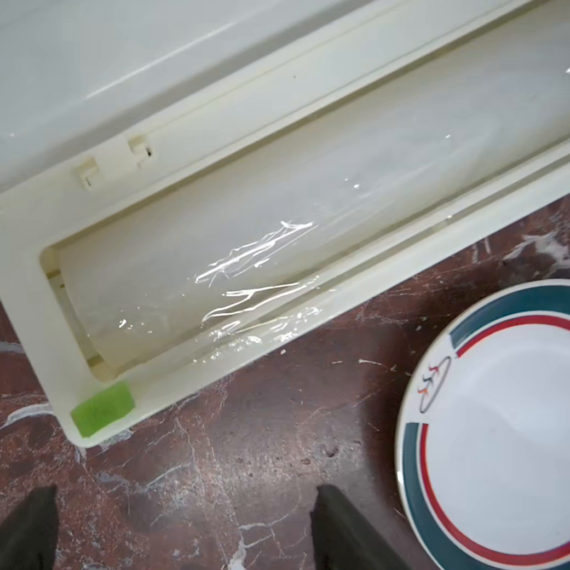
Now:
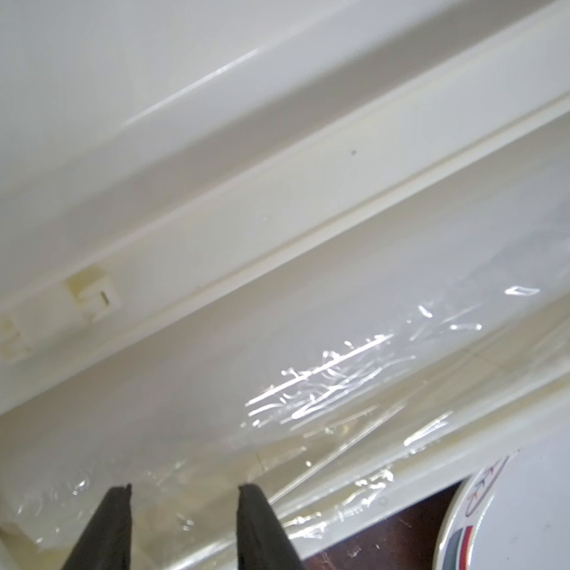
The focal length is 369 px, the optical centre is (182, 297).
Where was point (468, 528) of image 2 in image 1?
[424, 425]
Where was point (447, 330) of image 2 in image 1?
[362, 191]
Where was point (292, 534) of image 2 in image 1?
[265, 330]
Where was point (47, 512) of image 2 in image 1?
[101, 313]
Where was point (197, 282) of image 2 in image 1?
[204, 149]
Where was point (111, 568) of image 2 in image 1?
on the gripper
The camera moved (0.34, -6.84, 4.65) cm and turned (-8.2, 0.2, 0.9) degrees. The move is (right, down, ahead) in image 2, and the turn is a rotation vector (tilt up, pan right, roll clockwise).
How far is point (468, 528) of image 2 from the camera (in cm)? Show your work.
In image 1: (424, 425)
Lens distortion: small, but non-square pixels can throw off triangulation
Depth ~ 17.9 cm
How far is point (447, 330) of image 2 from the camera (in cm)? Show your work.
In image 1: (362, 191)
Lens distortion: small, but non-square pixels can throw off triangulation
Depth ~ 9.2 cm
